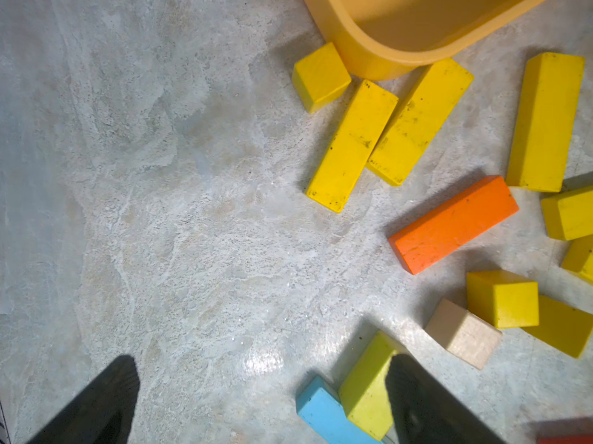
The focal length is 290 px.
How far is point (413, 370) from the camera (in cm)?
8.3
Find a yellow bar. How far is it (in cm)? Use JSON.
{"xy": [552, 81], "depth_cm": 20.3}
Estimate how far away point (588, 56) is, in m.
0.215
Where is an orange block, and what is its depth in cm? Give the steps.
Pixel: (481, 207)
Endpoints: (398, 258), (508, 189)
Apparent size = √((508 - 398)² + (258 - 189)²) = 130 px
True size ≈ 9.2 cm
Depth = focal length · true size / apparent size = 290 · 9.2 / 130 = 20.5 cm
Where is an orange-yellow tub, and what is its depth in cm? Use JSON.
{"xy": [404, 1], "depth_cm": 21.6}
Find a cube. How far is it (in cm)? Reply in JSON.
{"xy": [503, 296], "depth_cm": 19.5}
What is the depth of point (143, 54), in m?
0.223
